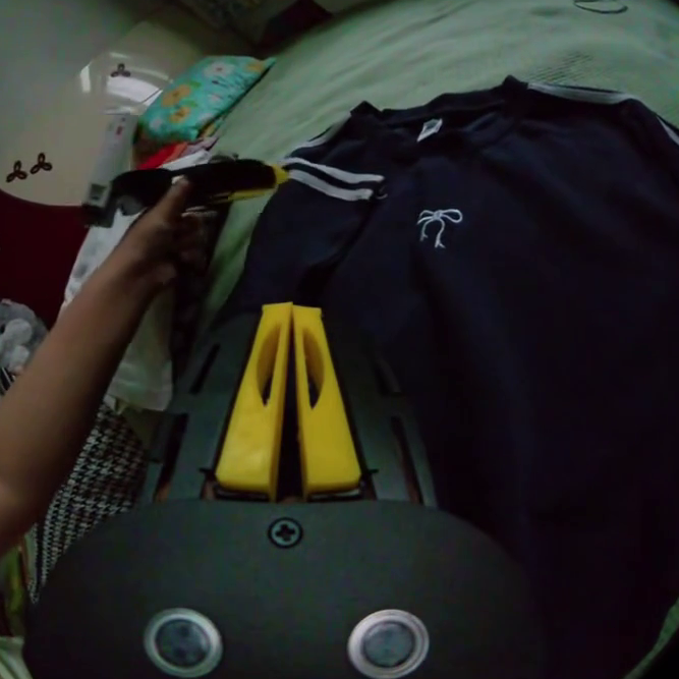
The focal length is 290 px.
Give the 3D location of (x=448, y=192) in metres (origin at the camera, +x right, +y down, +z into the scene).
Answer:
(0.097, -0.122, 0.219)

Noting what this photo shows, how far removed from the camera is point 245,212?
1.307 feet

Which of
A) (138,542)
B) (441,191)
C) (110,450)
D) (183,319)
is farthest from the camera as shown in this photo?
(110,450)

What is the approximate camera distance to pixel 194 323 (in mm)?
360

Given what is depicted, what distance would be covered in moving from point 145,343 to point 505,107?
516 mm

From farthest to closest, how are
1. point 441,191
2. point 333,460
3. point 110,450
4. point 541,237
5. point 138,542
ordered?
1. point 110,450
2. point 441,191
3. point 541,237
4. point 333,460
5. point 138,542

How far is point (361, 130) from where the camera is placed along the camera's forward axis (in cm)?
30.3

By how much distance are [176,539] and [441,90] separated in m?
0.470

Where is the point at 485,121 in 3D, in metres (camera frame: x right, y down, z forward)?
(0.158, -0.214, 0.221)

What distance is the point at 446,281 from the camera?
0.199m

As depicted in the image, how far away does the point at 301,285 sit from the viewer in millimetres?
250

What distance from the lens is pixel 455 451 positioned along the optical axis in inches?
6.48

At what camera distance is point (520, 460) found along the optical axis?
0.141m

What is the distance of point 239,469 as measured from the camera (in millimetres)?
61

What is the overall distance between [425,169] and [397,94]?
0.211 metres

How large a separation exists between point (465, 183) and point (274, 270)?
19.3 cm

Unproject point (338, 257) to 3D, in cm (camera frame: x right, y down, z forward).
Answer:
(0.0, -7.3, 24.6)

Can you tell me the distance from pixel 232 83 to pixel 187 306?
103.7 centimetres

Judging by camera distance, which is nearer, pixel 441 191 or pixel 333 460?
pixel 333 460

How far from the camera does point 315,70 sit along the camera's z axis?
1.784 feet

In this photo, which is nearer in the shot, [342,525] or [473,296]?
[342,525]

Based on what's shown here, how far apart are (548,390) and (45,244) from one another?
51.12 inches

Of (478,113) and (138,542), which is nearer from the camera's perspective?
(138,542)
